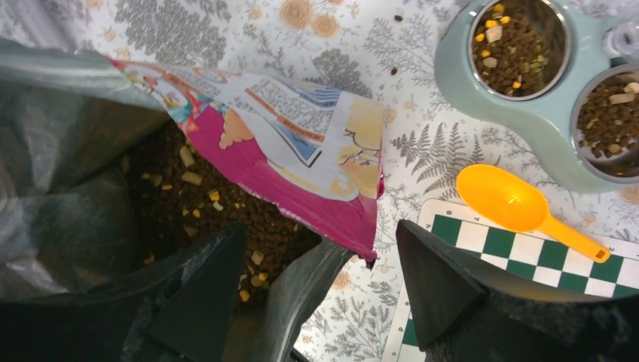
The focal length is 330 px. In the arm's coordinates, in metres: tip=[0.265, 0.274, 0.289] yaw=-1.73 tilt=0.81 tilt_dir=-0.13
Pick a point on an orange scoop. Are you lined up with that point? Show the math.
Orange scoop: at (496, 192)
Where the gripper would land if it went straight down: (320, 224)
Gap right in the picture ≈ 0.207 m
Gap up in the picture ≈ -0.010 m, ignoring height (the point only appears above the landing spot because of the viewpoint)
Picture right, in the arm's axes = (cos(yaw), sin(yaw)) = (cos(-1.73), sin(-1.73)) = (-0.159, -0.987)
Picture up, in the arm's axes = (-sin(yaw), cos(yaw)) = (0.987, -0.159)
Move = gap right × picture right + gap up × picture up = 0.207 × (-0.159, -0.987) + (-0.010) × (0.987, -0.159) = (-0.043, -0.203) m
Target = tip + move = (0.265, 0.274) + (-0.043, -0.203) = (0.222, 0.071) m
Distance to move = √((-0.043)² + (-0.203)²) = 0.208 m
Lined up (within 0.02 m)? 0.208 ≥ 0.02, so no
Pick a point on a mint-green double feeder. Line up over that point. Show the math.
Mint-green double feeder: at (539, 115)
Where the gripper would land if it went straight down: (320, 224)
Gap right in the picture ≈ 0.240 m
Gap up in the picture ≈ 0.081 m
Picture right, in the arm's axes = (cos(yaw), sin(yaw)) = (cos(-1.73), sin(-1.73)) = (-0.159, -0.987)
Picture up, in the arm's axes = (-sin(yaw), cos(yaw)) = (0.987, -0.159)
Move = gap right × picture right + gap up × picture up = 0.240 × (-0.159, -0.987) + 0.081 × (0.987, -0.159) = (0.042, -0.250) m
Target = tip + move = (0.265, 0.274) + (0.042, -0.250) = (0.307, 0.024) m
Distance to move = √(0.042² + (-0.250)²) = 0.254 m
Lined up before the move (within 0.02 m)? 0.254 ≥ 0.02, so no
